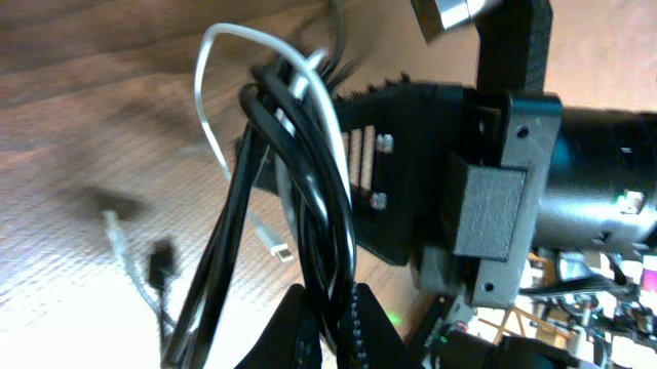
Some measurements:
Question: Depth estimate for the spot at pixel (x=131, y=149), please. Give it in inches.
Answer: 7.5 in.

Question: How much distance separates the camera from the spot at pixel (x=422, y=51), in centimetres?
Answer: 41.0 cm.

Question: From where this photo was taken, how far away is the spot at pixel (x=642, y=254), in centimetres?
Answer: 11.6 cm.

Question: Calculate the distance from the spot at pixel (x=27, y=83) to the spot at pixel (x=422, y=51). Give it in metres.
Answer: 0.379 m.

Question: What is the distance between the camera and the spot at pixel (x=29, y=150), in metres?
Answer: 0.159 m.

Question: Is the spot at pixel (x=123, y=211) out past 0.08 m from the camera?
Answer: Yes.

